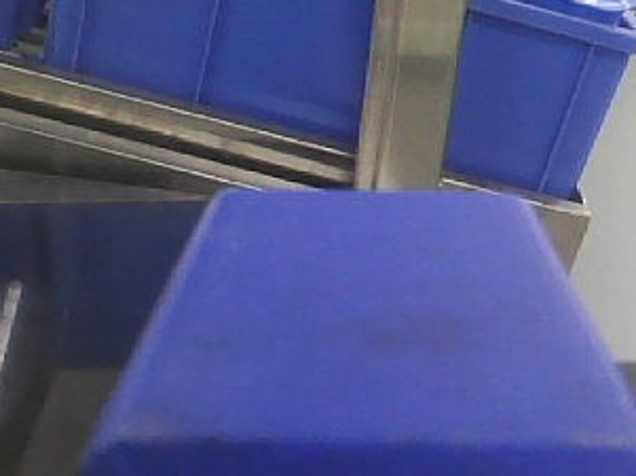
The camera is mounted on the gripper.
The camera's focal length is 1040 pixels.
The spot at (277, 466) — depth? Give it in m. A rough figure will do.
It's roughly 0.07 m from the lens.
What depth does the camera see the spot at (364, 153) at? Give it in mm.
784 mm, roughly.
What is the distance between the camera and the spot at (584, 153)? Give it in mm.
The camera is 856 mm from the spot at (584, 153).
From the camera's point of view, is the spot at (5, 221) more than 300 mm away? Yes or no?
yes
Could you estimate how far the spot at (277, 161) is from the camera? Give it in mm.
Approximately 829 mm.
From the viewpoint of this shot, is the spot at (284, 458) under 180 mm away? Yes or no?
yes
